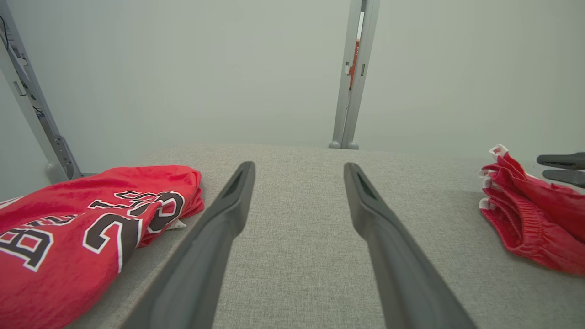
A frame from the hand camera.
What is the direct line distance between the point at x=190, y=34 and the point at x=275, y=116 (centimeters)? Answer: Best guess: 34.4 cm.
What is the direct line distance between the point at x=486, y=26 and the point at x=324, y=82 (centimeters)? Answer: Best guess: 48.4 cm.
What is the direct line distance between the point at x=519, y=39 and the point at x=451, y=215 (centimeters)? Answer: Best guess: 71.7 cm.
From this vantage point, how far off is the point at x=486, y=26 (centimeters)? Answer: I'd estimate 61.3 cm.
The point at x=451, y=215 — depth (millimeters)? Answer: Approximately 284 mm.
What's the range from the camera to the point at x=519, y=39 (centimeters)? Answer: Around 62.5 cm.
